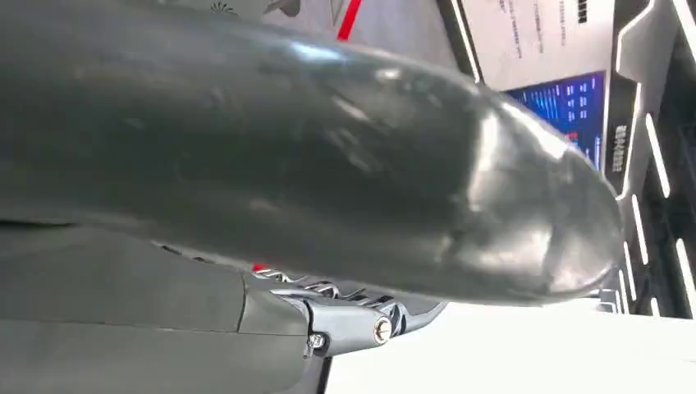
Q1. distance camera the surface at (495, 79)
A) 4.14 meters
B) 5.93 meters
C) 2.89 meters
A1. B

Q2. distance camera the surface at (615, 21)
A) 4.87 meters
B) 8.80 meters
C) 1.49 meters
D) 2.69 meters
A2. A

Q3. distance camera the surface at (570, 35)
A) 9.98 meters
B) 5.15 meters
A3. B

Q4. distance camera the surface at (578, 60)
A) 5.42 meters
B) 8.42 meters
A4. A

